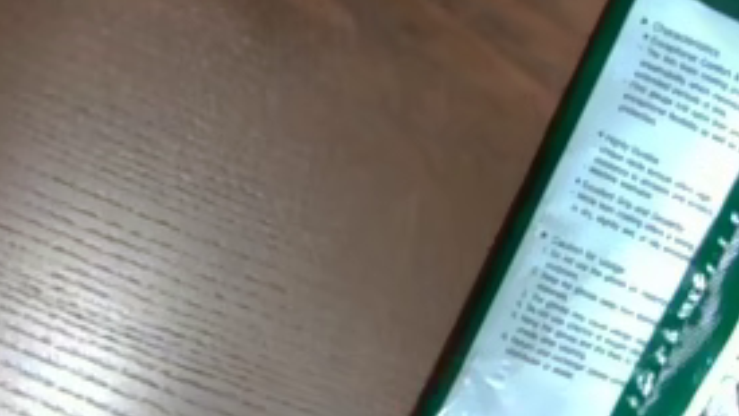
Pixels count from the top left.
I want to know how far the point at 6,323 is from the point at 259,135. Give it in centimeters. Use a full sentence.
The actual distance between the point at 6,323 and the point at 259,135 is close to 9.2 cm.
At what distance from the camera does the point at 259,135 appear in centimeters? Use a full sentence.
The distance from the camera to the point at 259,135 comes out to 25.2 cm.
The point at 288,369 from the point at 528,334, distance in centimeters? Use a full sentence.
The distance of the point at 288,369 from the point at 528,334 is about 7.2 cm.
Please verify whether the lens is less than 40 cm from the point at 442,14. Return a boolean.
True
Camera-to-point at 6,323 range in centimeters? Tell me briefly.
The point at 6,323 is at a depth of 25.5 cm.
